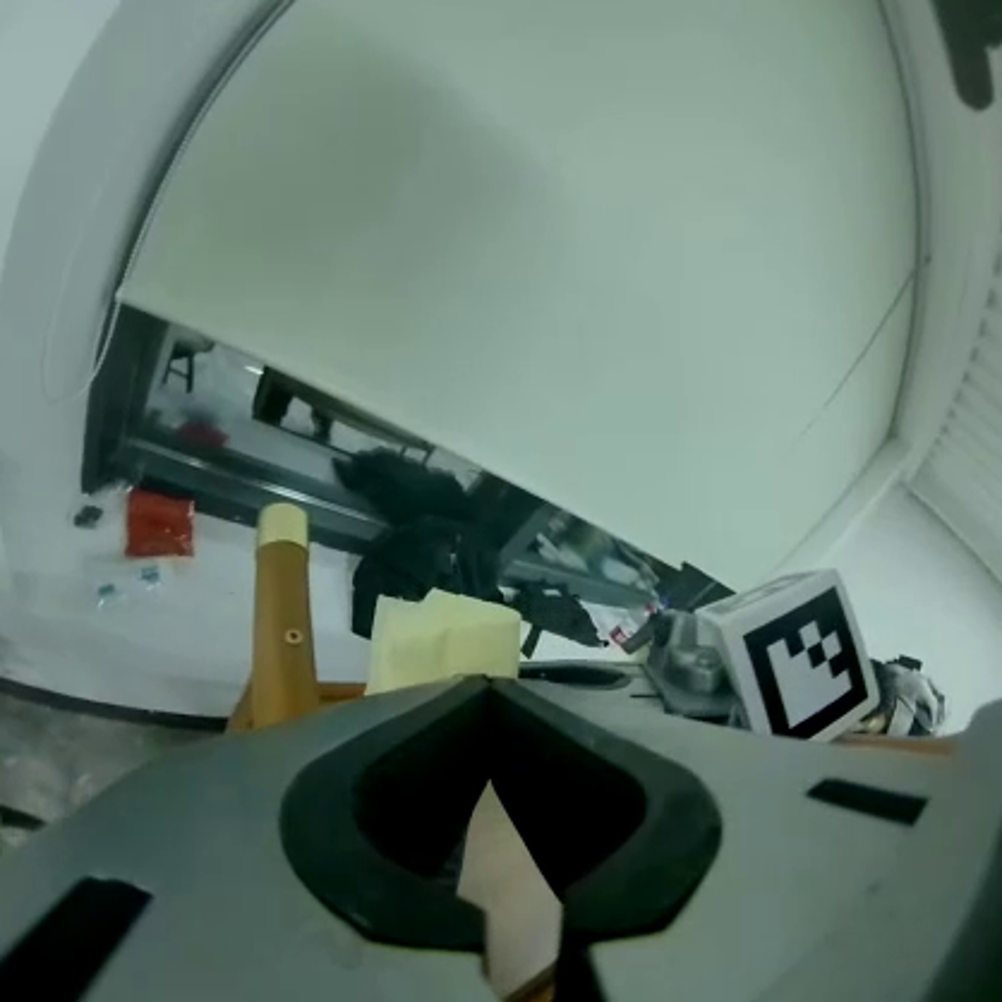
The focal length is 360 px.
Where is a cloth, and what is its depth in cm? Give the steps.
Location: (442, 634)
Edge pixels: (369, 646), (521, 628)
Size in pixels = √((521 − 369)² + (646 − 628)²) = 153 px
Physical size ≈ 7.9 cm
Depth = focal length × physical size / size in pixels = 360 × 7.9 / 153 = 18.6 cm
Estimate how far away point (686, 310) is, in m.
0.600
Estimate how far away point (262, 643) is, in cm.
14.3
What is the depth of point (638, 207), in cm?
44.5
